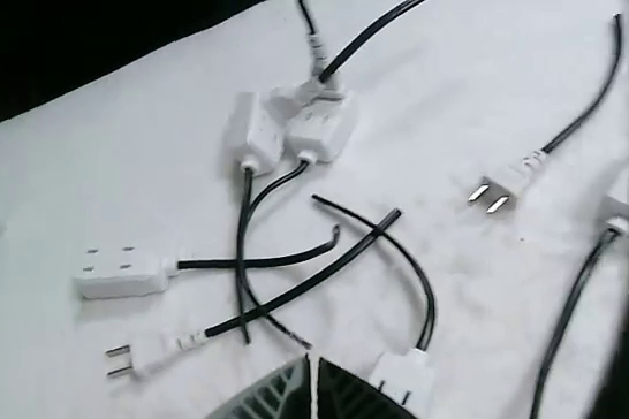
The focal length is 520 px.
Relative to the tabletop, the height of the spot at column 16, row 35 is 4.9 cm.
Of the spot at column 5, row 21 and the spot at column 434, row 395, the spot at column 5, row 21 is higher.
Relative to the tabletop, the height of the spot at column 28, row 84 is 1.7 cm.
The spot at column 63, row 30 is 4.0 cm above the tabletop.
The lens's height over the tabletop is 23.9 cm.
